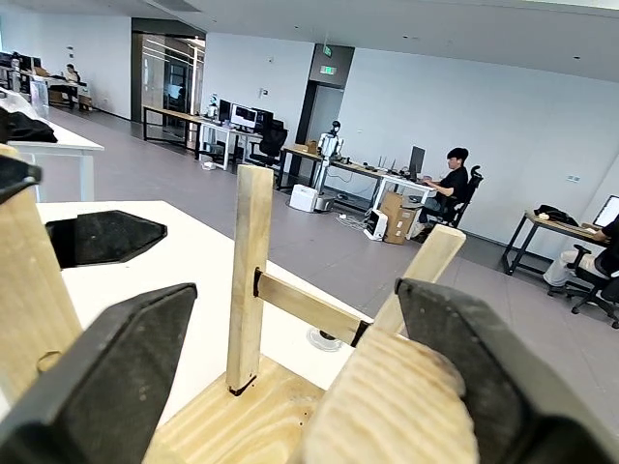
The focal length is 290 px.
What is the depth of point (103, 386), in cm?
5.8
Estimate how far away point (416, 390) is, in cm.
6.4
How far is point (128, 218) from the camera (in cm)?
16.2
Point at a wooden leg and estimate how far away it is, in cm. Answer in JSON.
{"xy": [248, 326], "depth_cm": 25.3}
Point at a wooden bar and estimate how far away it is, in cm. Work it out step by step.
Location: (319, 313)
Opposite edges: (258, 283), (356, 332)
Apparent span = √((356 − 258)² + (332 − 283)²) = 110 px
Real span ≈ 8.5 cm
Depth = focal length × real span ÷ apparent span = 290 × 8.5 ÷ 110 = 22.4 cm
